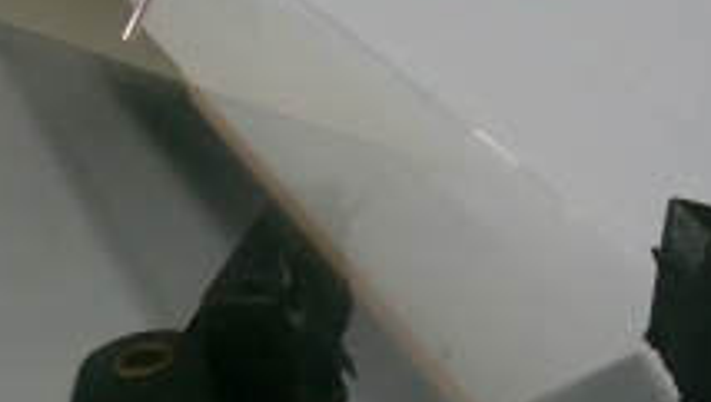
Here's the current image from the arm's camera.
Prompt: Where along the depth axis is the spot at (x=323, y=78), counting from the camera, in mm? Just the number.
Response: 255

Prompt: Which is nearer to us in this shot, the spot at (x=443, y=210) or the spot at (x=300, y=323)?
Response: spot at (x=300, y=323)

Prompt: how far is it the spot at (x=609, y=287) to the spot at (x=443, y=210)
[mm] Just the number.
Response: 51

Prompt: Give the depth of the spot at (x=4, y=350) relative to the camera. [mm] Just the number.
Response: 191

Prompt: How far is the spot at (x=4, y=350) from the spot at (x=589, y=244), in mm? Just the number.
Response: 153

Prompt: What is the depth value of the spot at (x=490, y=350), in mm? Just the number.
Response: 170

